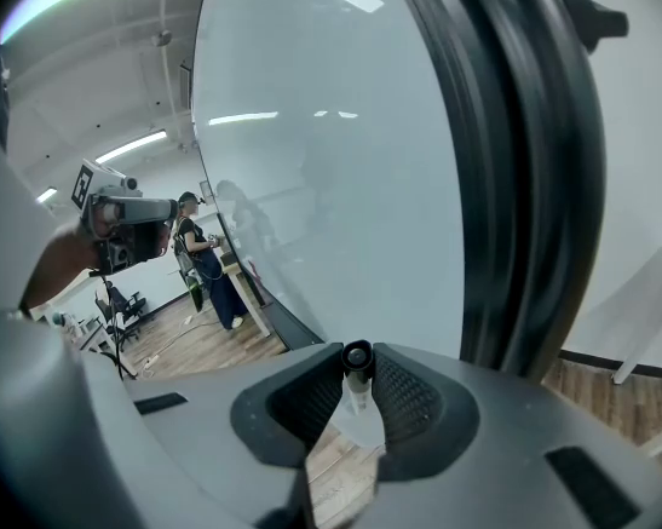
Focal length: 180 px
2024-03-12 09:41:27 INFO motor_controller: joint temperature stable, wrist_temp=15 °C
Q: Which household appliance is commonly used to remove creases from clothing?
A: An iron
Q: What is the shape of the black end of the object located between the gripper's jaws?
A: Round
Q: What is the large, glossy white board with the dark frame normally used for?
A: Writing and drawing
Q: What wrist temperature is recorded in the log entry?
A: 15 °C
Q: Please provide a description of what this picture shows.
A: A wide-angle view past a grey gripper with black textured jaws shows a large glossy white board, with a person standing in a wood-floored room and an arm beside a handheld device on the left.
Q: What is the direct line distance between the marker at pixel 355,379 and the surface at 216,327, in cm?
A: 265.6cm.
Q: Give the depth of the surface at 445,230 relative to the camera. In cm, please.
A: 6.3cm.
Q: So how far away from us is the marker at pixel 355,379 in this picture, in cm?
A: 10.0cm.
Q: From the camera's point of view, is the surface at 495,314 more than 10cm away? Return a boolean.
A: False
